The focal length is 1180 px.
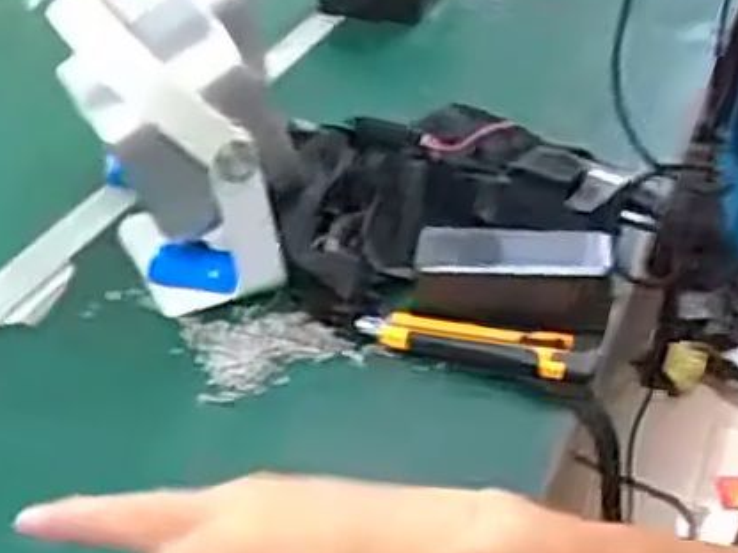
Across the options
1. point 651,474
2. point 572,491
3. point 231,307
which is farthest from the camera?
point 651,474

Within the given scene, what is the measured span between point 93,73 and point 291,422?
9.50 inches

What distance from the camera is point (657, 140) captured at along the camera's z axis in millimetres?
1179

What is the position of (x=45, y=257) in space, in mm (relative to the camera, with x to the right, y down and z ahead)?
(-230, -13, 862)

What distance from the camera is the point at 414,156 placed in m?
0.841

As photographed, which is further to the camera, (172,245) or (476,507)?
(172,245)

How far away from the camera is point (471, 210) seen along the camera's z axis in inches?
32.44

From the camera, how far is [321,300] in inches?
30.54

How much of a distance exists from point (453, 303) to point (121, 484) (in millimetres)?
250

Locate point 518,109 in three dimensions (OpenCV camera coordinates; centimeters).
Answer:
(16.7, -18.7, 131.6)

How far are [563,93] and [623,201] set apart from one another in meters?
0.505

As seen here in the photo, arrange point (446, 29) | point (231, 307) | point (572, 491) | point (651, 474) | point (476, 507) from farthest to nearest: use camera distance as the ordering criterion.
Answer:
point (651, 474), point (446, 29), point (231, 307), point (572, 491), point (476, 507)

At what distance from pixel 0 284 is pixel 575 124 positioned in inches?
27.85

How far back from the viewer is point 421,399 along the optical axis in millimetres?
745

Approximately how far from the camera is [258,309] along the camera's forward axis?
80.3cm

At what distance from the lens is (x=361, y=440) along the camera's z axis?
75.0 cm

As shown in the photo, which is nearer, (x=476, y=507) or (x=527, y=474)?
(x=476, y=507)

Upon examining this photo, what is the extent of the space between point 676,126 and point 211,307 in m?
0.580

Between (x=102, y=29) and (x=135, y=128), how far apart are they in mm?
62

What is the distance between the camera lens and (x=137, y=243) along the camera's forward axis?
0.870 meters

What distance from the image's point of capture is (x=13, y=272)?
851 millimetres

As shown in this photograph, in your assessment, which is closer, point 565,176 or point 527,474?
point 527,474

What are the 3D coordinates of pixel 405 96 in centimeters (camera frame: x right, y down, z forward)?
(3.9, -19.0, 125.4)
